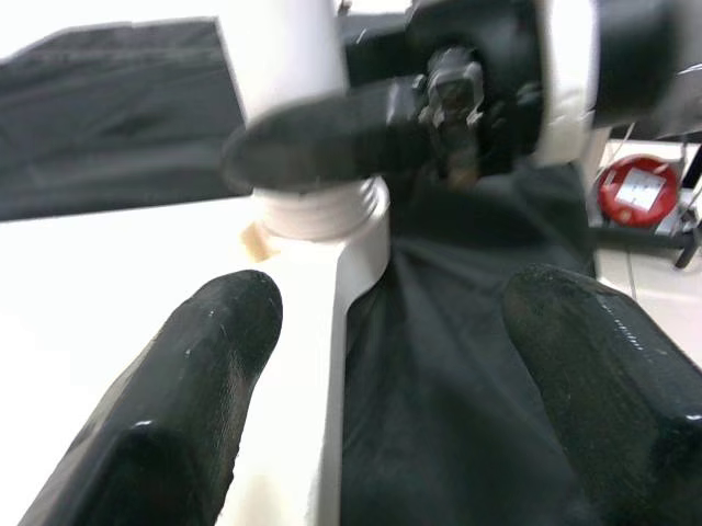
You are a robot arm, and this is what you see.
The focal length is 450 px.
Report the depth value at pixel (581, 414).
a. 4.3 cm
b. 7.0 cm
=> b
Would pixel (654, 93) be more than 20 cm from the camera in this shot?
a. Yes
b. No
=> b
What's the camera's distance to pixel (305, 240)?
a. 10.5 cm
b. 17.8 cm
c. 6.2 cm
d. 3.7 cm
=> b
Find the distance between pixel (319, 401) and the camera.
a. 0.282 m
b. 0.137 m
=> b
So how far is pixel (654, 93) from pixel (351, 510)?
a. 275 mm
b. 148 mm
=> b
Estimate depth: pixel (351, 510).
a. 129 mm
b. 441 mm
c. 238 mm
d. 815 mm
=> a
